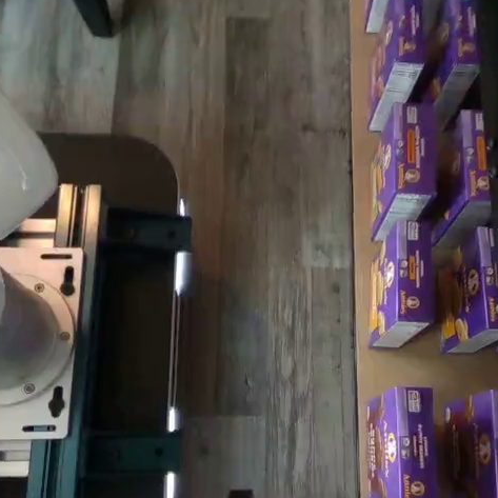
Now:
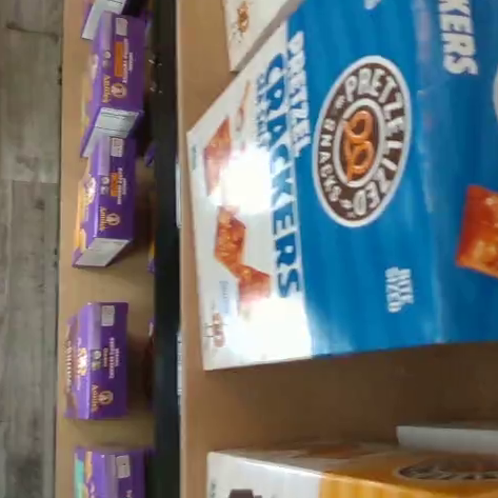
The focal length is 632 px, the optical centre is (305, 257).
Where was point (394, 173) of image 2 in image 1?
out of view
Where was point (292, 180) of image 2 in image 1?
out of view
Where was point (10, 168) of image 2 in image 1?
[309, 256]
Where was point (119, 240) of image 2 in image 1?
[419, 323]
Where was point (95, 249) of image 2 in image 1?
[394, 331]
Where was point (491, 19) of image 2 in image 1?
out of view
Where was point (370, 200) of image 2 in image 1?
out of view
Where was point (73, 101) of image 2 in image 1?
[362, 189]
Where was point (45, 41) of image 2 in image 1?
[335, 137]
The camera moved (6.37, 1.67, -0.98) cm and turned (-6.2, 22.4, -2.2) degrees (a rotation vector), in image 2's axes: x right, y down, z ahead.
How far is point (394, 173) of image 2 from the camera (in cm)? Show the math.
Match in image 1: out of view, so can't triangulate
Depth by eye ~ 19.9 cm
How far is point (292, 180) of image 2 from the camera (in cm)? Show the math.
Match in image 1: out of view, so can't triangulate
Depth by eye ~ 25.8 cm
